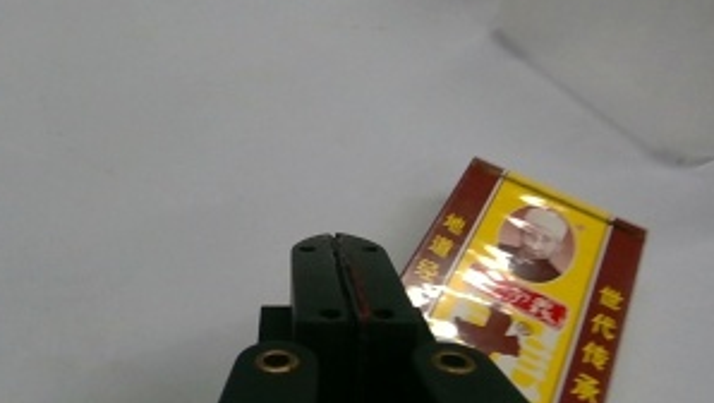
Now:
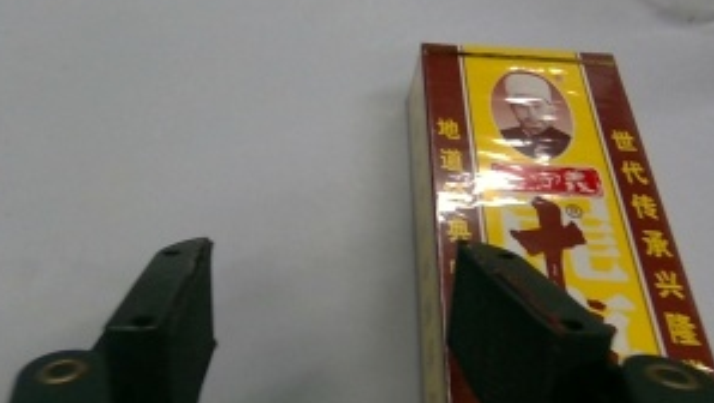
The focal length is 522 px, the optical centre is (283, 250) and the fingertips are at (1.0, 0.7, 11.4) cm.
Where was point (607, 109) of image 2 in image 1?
[611, 268]
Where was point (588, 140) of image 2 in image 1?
[576, 282]
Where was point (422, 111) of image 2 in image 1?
[442, 204]
